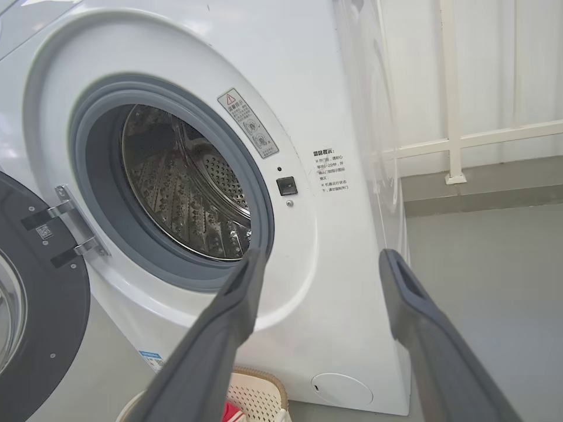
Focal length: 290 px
The white railing located at column 453, row 88 has a depth from the camera of 74.5 cm.
The camera is separated from the surface at column 315, row 29 by 21.5 cm.
As the crow flies, the surface at column 176, row 141 to the surface at column 452, row 131 is 75.3 cm.
Relative to the camera, the machine located at column 301, row 53 sits at a depth of 22.8 cm.
Between the surface at column 452, row 131 and the surface at column 203, row 257, the nearer to the camera turns out to be the surface at column 203, row 257.
In the comparison between the surface at column 284, row 199 and the surface at column 323, row 22, the closer to the camera is the surface at column 323, row 22.
In camera coordinates, the surface at column 422, row 360 has a depth of 6.5 cm.
The distance between the camera and the surface at column 176, row 141 comes out to 66.6 cm.
